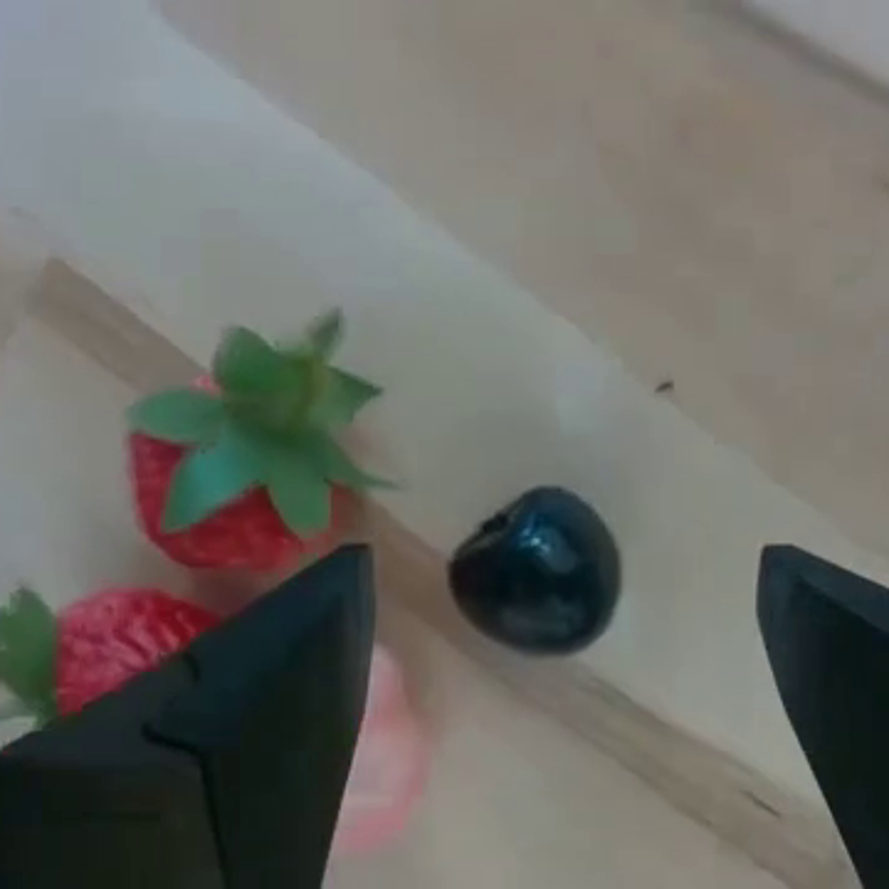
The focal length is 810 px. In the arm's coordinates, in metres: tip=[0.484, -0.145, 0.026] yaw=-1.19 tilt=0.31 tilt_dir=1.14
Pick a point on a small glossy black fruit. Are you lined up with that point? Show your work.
Small glossy black fruit: at (534, 569)
Spot straight below the gripper: (599, 565)
Offset right in the image ≈ -0.009 m
Offset up in the image ≈ -0.001 m
Image right, in the arm's axes = (cos(yaw), sin(yaw)) = (cos(-1.19), sin(-1.19)) = (0.372, -0.928)
Image up, in the arm's axes = (-sin(yaw), cos(yaw)) = (0.928, 0.372)
Move = offset right × image right + offset up × image up = -0.009 × (0.372, -0.928) + (-0.001) × (0.928, 0.372) = (-0.004, 0.008) m
Target = tip + move = (0.484, -0.145) + (-0.004, 0.008) = (0.480, -0.137) m
Length of the move = √((-0.004)² + 0.008²) = 0.009 m
Lined up (within 0.02 m)? 0.009 < 0.02, so yes
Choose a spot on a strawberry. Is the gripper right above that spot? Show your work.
Strawberry: at (245, 472)
Spot straight below the gripper: (599, 565)
Offset right in the image ≈ -0.048 m
Offset up in the image ≈ 0.015 m
Image right, in the arm's axes = (cos(yaw), sin(yaw)) = (cos(-1.19), sin(-1.19)) = (0.372, -0.928)
Image up, in the arm's axes = (-sin(yaw), cos(yaw)) = (0.928, 0.372)
Move = offset right × image right + offset up × image up = -0.048 × (0.372, -0.928) + 0.015 × (0.928, 0.372) = (-0.004, 0.050) m
Target = tip + move = (0.484, -0.145) + (-0.004, 0.050) = (0.480, -0.095) m
Length of the move = √((-0.004)² + 0.050²) = 0.050 m
Lined up (within 0.02 m)? 0.050 ≥ 0.02, so no
